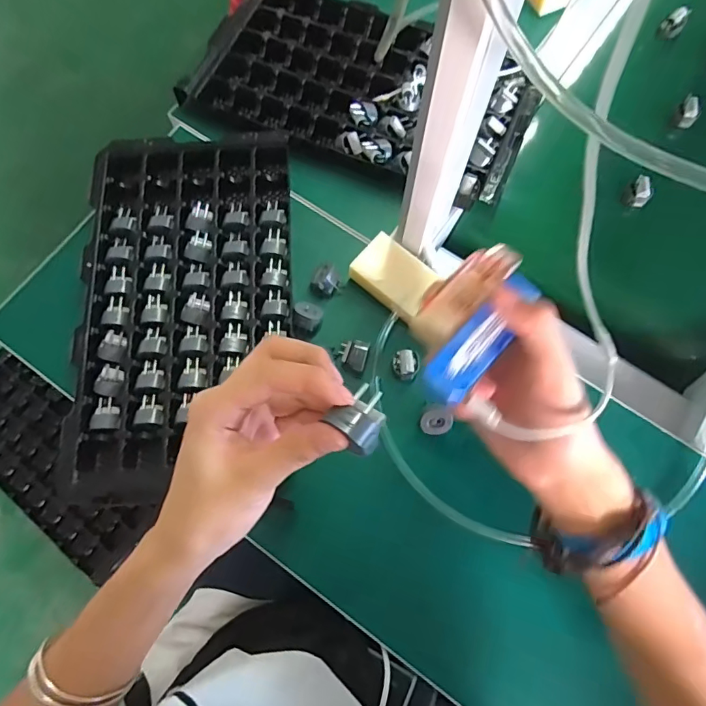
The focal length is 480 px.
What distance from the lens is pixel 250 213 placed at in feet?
1.595

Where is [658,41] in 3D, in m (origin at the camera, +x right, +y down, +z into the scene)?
(0.379, -0.386, 0.598)

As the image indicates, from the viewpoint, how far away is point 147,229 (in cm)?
48.0

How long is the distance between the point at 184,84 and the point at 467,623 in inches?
23.83

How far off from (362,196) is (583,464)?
41.4cm

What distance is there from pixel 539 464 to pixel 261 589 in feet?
1.212

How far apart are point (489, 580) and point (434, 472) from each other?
0.100 m

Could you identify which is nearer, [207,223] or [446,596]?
[446,596]

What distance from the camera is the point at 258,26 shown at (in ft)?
1.894

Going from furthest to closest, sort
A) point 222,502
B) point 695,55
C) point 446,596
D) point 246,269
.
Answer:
point 695,55 → point 246,269 → point 446,596 → point 222,502

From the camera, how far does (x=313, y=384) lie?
228 mm

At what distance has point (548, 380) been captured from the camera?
24.2 centimetres

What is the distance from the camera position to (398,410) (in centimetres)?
44.5

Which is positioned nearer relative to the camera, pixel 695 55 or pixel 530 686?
pixel 530 686

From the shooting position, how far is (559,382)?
0.241 metres

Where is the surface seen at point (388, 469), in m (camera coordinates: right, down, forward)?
(0.032, 0.105, 0.434)

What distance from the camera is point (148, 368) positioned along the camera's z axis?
445 millimetres

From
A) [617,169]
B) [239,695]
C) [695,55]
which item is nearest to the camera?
[239,695]

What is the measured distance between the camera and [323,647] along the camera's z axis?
40.7cm

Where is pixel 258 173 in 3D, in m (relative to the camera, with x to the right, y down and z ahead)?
(-0.098, -0.184, 0.497)

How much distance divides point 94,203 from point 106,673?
1.345ft

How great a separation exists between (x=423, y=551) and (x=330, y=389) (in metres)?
0.268

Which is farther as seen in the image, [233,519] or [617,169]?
[617,169]
